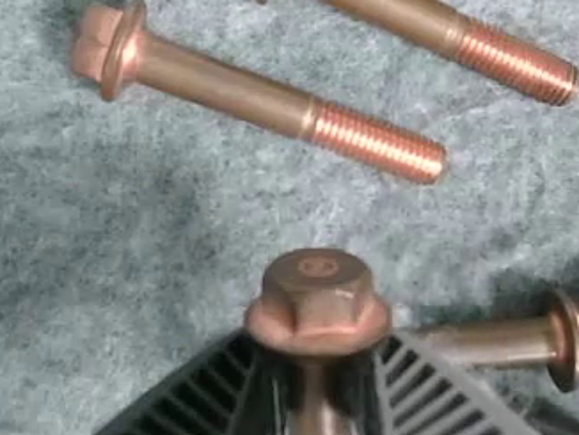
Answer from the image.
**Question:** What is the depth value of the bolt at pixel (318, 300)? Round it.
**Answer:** 4 in

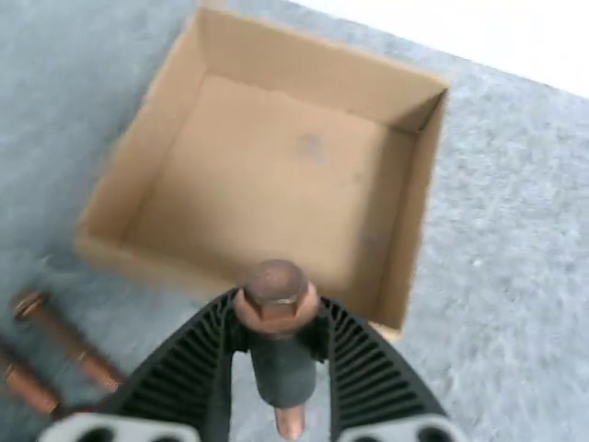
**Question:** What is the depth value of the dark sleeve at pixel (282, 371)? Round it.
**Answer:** 4 in

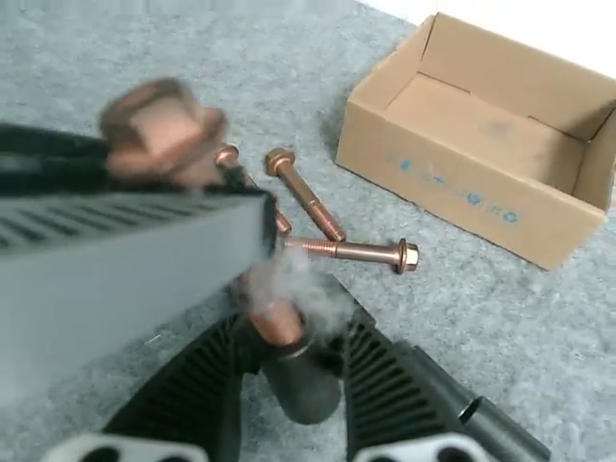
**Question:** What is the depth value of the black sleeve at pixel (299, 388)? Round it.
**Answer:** 4 in

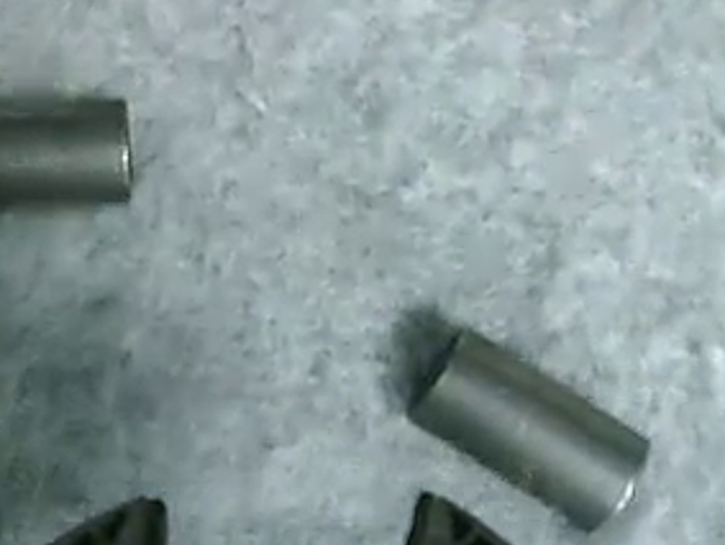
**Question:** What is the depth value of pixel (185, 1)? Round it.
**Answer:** 8 in

